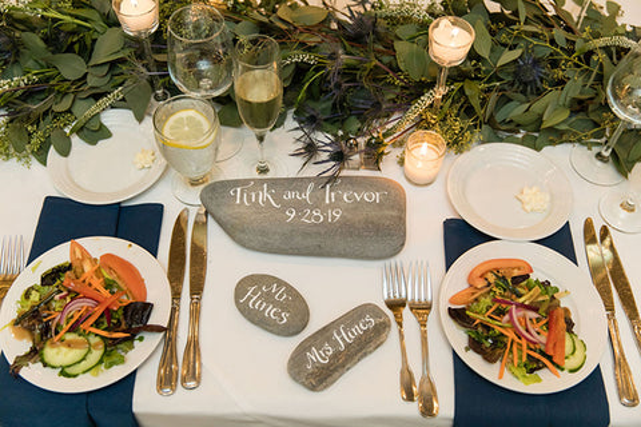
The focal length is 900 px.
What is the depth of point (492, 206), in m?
1.136
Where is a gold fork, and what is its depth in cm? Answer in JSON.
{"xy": [422, 315], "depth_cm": 104.1}
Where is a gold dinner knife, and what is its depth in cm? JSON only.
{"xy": [175, 306], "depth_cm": 104.5}
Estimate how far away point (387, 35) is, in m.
1.215
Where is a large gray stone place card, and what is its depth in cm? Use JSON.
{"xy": [313, 214], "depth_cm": 109.4}
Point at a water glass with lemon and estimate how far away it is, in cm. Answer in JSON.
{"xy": [188, 143], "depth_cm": 105.1}
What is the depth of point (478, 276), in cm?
104.3
